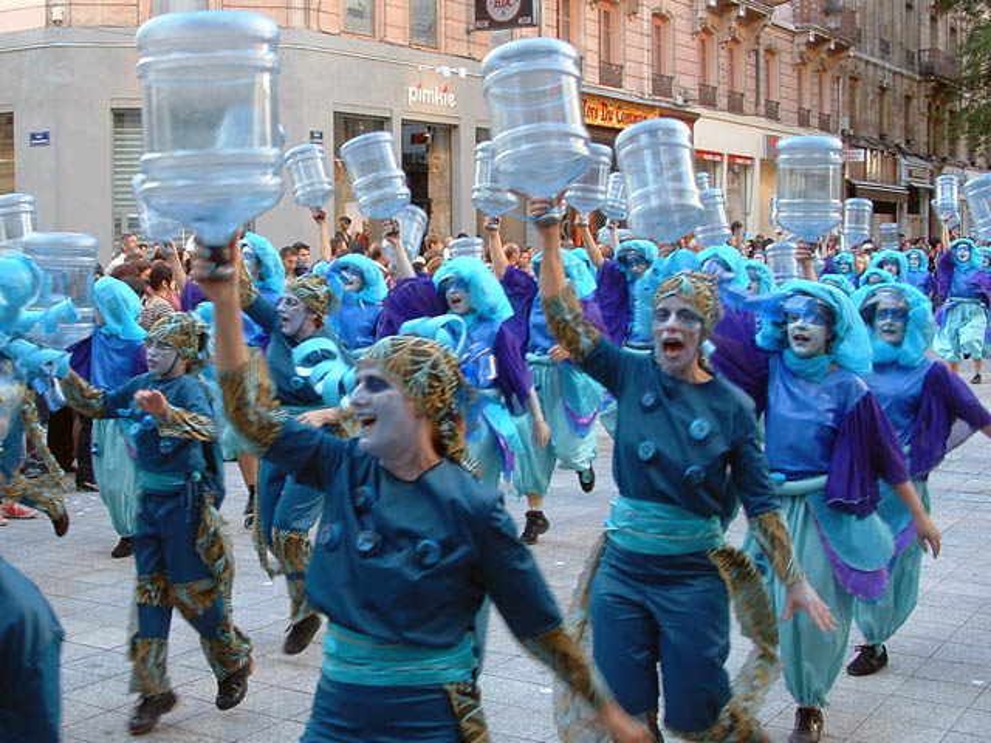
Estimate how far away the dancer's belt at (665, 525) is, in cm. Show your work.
Opposite edges: (606, 520), (725, 541)
Actual size ~ 40.1 cm
Apparent size = sqrt((725 - 606)**2 + (541 - 520)**2) = 121 px
Focal length ~ 1340 px
Distance from the camera = focal length * actual size / apparent size = 1340 * 40.1 / 121 = 444.1 cm
